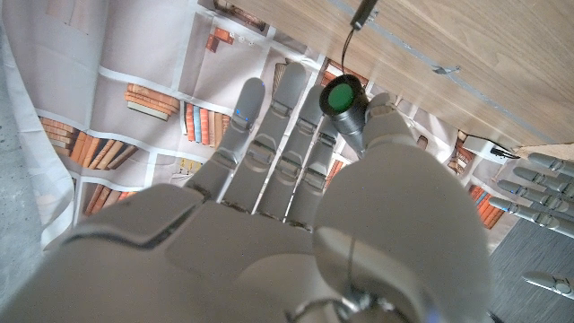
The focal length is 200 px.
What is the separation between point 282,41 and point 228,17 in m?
0.14

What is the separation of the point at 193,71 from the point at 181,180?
0.985 feet

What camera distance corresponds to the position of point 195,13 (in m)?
0.48

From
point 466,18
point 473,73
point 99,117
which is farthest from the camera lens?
point 99,117

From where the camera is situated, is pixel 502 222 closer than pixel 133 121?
No

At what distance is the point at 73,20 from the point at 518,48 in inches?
30.96

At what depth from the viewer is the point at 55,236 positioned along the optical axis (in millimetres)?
587

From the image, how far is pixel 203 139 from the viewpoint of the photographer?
0.59 m

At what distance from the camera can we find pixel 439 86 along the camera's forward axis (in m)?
0.42

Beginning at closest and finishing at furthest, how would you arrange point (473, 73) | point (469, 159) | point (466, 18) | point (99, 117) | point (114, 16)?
1. point (466, 18)
2. point (473, 73)
3. point (114, 16)
4. point (99, 117)
5. point (469, 159)

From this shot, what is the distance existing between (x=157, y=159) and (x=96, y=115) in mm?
167

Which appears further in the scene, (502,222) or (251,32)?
(502,222)

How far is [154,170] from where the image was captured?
59.3 centimetres

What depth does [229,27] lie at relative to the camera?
1.659 feet

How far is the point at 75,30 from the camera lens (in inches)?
17.60

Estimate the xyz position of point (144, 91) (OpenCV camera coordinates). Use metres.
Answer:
(-0.381, -0.184, 0.520)

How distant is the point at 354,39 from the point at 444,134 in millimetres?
564

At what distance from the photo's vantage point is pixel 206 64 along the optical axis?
525 mm

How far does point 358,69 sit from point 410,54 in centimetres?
22.0

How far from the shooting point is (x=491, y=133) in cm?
58.8

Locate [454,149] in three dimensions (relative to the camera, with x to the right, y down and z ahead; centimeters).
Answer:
(61.2, -6.5, 74.5)

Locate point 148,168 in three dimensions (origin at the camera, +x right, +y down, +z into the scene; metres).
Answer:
(-0.419, 0.000, 0.588)
